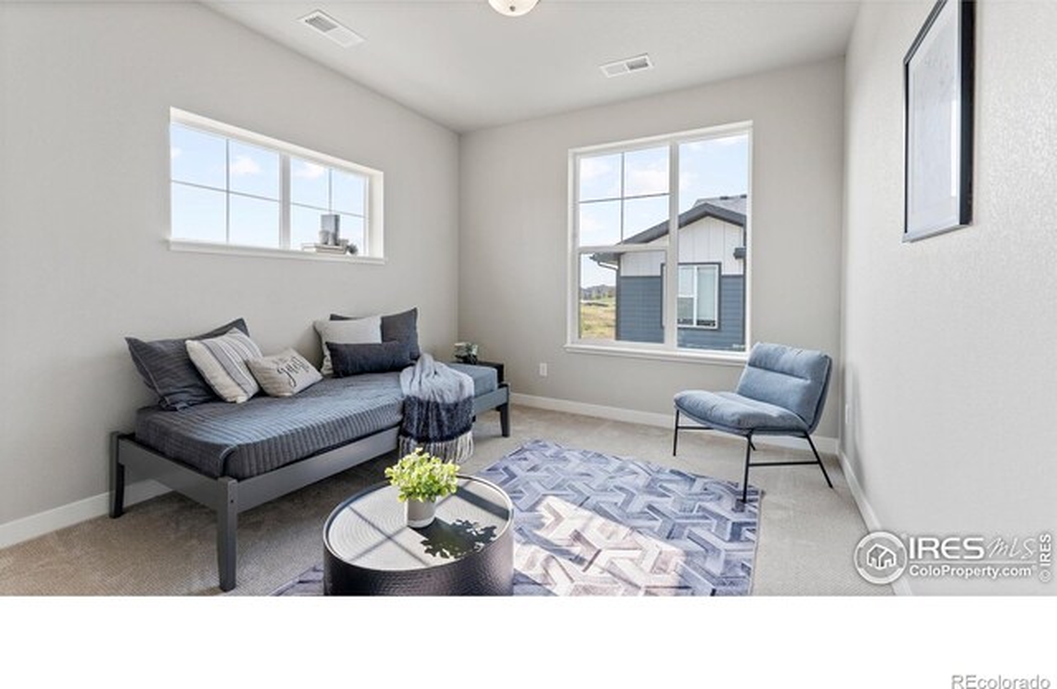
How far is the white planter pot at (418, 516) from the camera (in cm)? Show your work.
Opposite edges: (405, 513), (435, 513)
True span ≈ 9.8 cm
Span in pixels = 435 - 405 = 30 px
Focal length ≈ 470 px
Distance = focal length × true span / span in pixels = 470 × 9.8 / 30 = 153.5 cm
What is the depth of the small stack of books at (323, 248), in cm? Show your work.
Opposite edges: (301, 248), (350, 248)
True span ≈ 36.6 cm
Span in pixels = 350 - 301 = 49 px
Distance = focal length × true span / span in pixels = 470 × 36.6 / 49 = 351.1 cm
